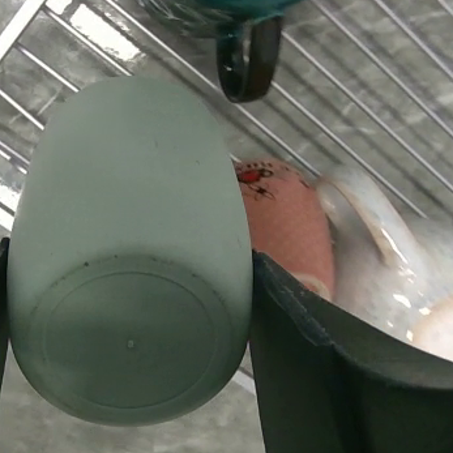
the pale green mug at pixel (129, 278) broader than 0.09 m Nope
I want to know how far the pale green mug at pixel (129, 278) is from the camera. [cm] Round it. Close to 11 cm.
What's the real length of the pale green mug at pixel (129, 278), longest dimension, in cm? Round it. It comes to about 10 cm.
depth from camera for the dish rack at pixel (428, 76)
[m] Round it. That's 0.34 m.
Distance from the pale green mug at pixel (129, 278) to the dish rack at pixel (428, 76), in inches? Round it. ~12 in
